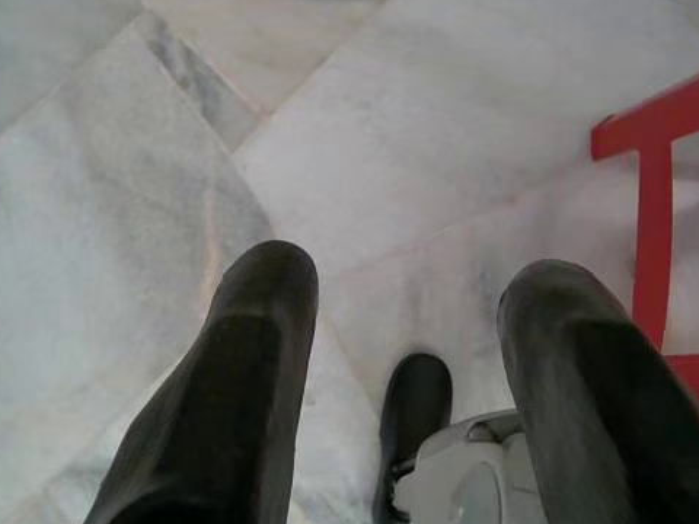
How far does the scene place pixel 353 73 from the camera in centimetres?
68.4

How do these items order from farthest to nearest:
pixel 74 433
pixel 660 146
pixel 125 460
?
1. pixel 74 433
2. pixel 660 146
3. pixel 125 460

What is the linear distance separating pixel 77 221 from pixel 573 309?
677mm

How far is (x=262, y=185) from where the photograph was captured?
66.9cm

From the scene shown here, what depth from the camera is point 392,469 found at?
592 millimetres

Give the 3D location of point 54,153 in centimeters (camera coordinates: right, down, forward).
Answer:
(-33.2, -12.2, 67.7)

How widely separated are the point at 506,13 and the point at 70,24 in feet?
1.661

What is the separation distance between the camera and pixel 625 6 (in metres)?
0.699

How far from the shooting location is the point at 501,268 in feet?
2.154

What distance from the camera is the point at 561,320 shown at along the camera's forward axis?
81 mm

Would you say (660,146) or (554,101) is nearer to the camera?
(660,146)

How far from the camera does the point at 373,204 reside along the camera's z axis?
0.665 m

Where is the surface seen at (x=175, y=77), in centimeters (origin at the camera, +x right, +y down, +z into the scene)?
(-19.9, -21.0, 68.3)

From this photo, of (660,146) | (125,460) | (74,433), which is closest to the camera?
(125,460)

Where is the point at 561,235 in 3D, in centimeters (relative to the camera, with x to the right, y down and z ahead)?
(23.6, -3.0, 66.1)

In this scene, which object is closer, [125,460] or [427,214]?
[125,460]

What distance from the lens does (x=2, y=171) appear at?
0.676 metres

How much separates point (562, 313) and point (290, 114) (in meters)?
0.629

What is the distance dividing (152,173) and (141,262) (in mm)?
100

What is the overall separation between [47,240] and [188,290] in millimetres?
168

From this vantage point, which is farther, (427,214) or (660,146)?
(427,214)

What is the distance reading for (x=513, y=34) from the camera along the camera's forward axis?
69.1 cm

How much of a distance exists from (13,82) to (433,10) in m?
0.489
